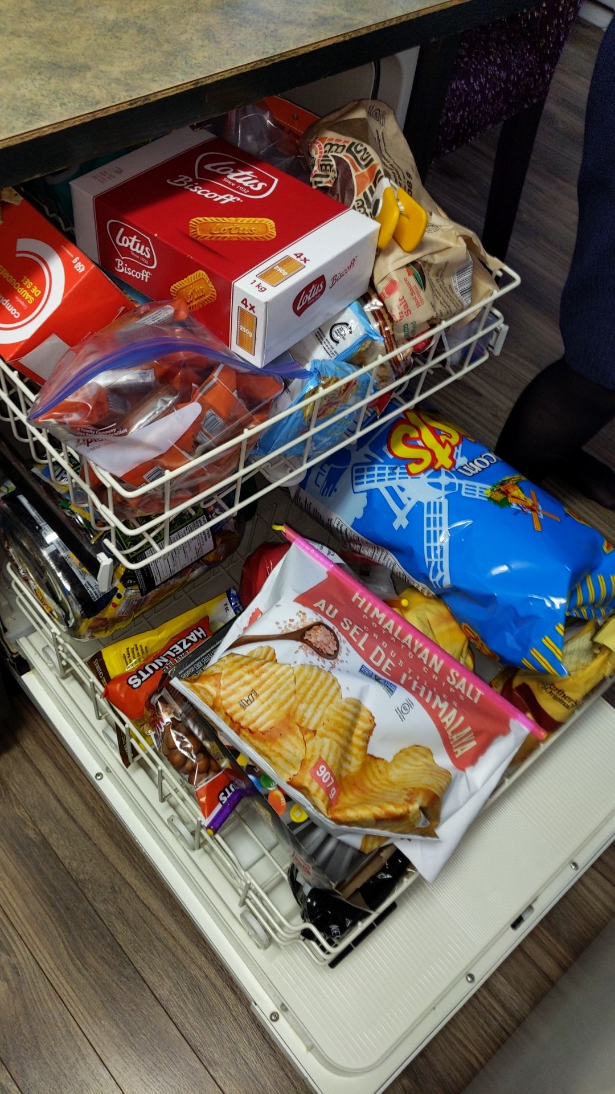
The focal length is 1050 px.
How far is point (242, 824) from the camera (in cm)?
103.6
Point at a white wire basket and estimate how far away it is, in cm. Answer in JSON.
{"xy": [177, 800], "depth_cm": 102.9}
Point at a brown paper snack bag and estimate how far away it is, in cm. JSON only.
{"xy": [443, 241], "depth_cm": 95.1}
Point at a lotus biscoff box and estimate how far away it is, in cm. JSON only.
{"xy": [224, 240], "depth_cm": 86.0}
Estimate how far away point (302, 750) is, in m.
0.93
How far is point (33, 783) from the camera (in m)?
1.27
